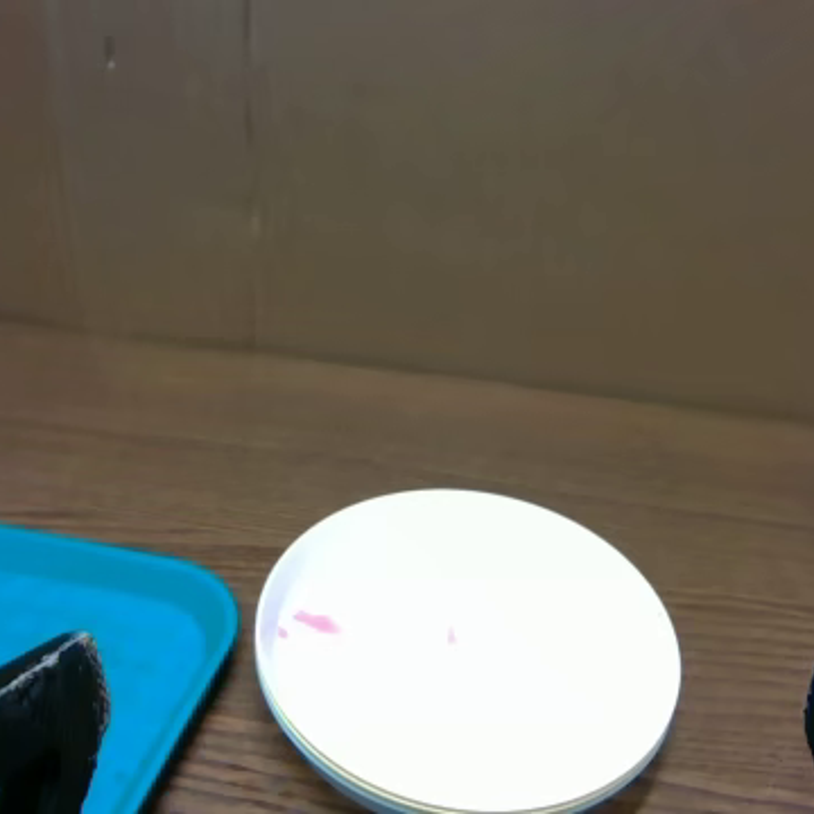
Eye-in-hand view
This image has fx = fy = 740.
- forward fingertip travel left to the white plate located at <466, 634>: 19 centimeters.
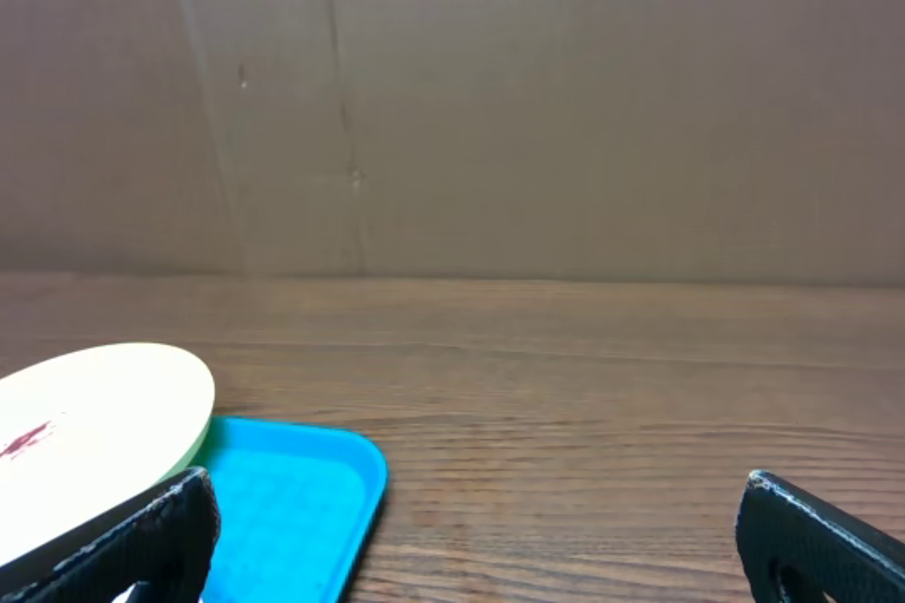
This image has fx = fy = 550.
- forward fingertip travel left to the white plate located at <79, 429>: 23 centimeters.
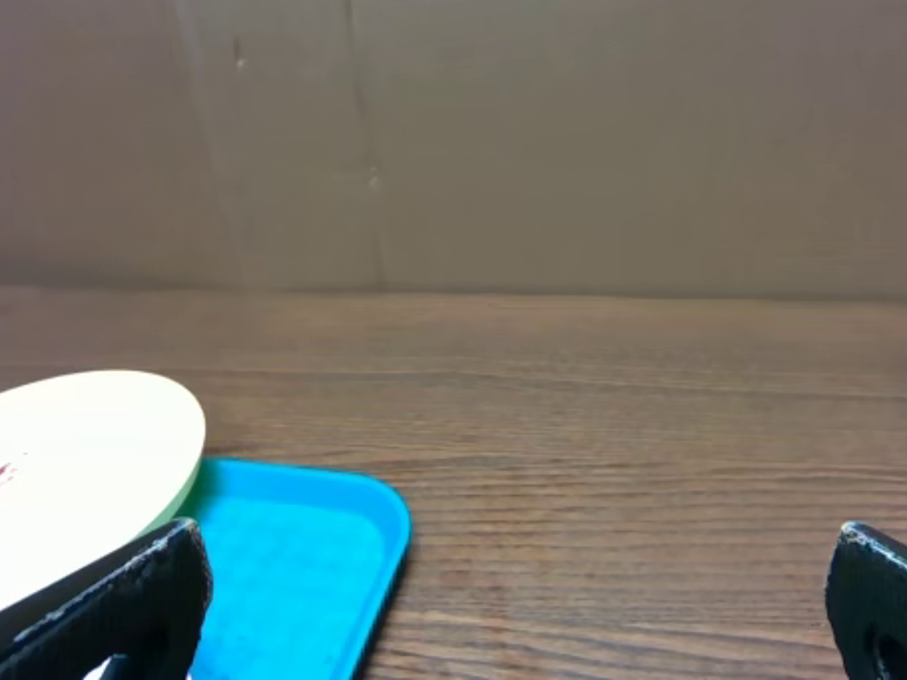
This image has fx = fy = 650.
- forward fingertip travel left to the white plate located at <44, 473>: 23 centimeters.
